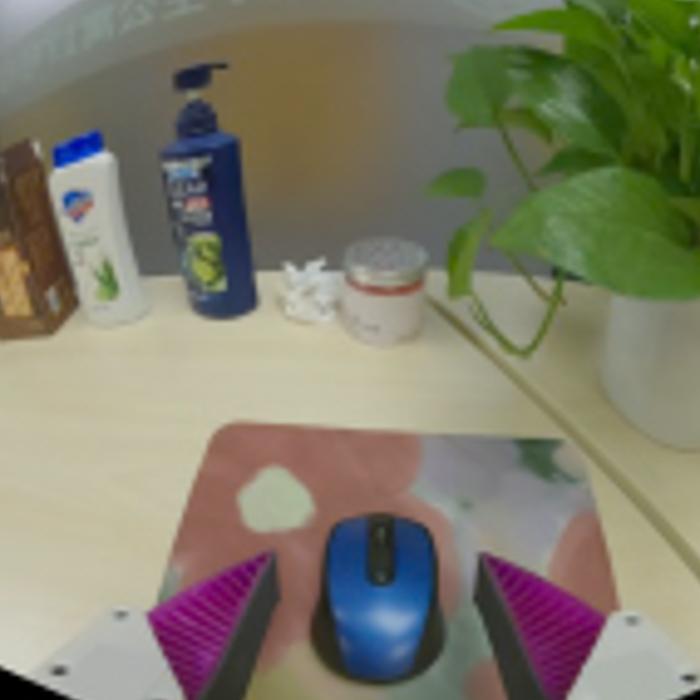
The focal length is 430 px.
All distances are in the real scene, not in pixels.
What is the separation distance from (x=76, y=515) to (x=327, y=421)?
193 mm

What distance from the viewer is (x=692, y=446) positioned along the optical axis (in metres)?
0.253

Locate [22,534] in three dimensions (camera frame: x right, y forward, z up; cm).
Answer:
(-23.5, 21.3, -11.9)

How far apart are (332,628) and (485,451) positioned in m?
0.157

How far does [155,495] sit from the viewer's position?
248 millimetres

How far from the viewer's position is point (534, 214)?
0.132 m

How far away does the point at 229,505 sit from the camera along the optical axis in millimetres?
241

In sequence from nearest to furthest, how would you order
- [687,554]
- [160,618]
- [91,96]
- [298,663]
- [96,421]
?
[160,618] → [298,663] → [687,554] → [96,421] → [91,96]

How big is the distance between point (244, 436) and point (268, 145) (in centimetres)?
36.9

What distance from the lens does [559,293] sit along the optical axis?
27.3cm

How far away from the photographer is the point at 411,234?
53.9cm

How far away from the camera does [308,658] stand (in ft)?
0.552

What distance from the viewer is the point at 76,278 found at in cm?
37.7

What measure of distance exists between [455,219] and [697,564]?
0.461 meters

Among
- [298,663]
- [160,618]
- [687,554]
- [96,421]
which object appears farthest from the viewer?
[96,421]

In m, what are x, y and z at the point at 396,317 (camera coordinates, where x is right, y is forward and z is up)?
(0.038, 0.349, 0.027)

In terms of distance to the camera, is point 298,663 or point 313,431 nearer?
point 298,663

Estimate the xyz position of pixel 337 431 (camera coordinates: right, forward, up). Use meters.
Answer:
(-0.009, 0.287, -0.054)

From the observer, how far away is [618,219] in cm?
13.0

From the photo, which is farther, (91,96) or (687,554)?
(91,96)

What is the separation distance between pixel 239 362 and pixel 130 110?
399 mm

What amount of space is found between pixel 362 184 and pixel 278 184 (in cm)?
10.4

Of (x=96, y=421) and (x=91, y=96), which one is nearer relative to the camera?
(x=96, y=421)
